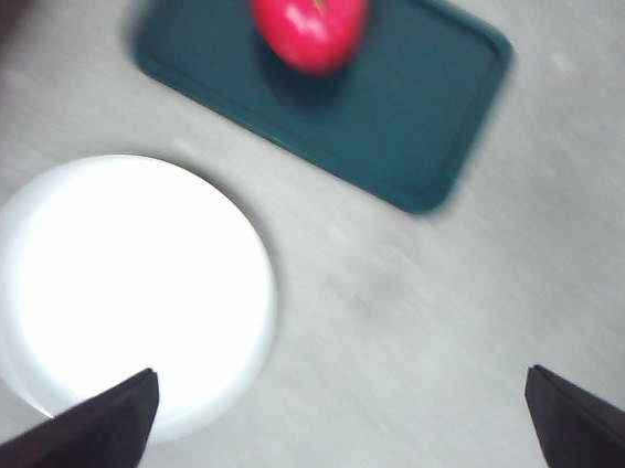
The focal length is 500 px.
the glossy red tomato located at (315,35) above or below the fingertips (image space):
Above.
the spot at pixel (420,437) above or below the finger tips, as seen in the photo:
Below.
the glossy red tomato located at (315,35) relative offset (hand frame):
Left 2 centimetres, up 9 centimetres, forward 25 centimetres.
